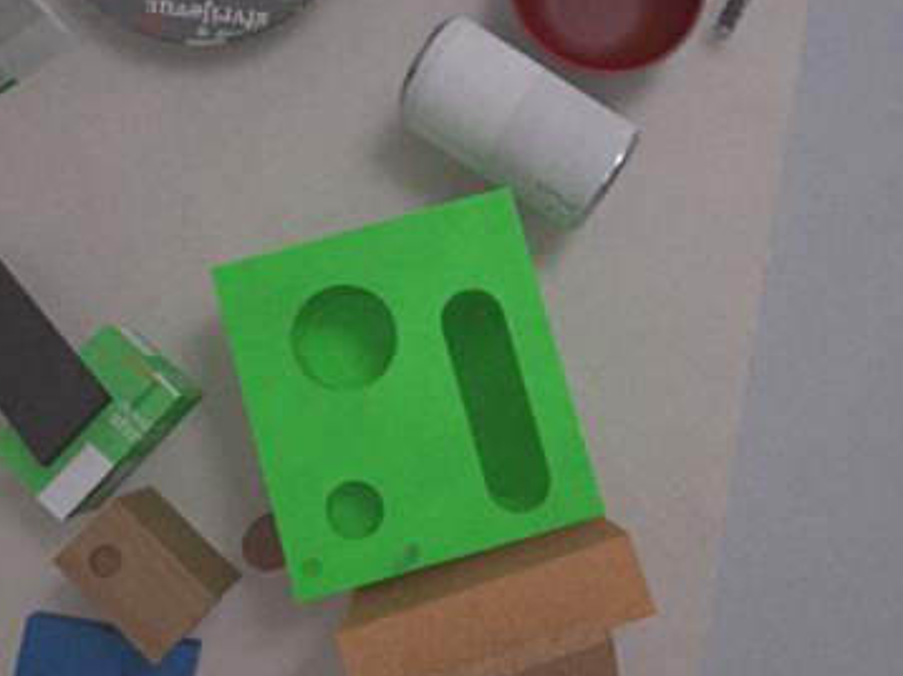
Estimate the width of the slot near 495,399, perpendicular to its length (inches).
Approx. 1.3 inches
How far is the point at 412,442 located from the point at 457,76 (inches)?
Approx. 7.4 inches
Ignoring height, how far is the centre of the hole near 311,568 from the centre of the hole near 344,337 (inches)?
Approx. 4.4 inches
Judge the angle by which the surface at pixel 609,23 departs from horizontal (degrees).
Approx. 0 degrees
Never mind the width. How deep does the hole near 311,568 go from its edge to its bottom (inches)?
Approx. 0.2 inches
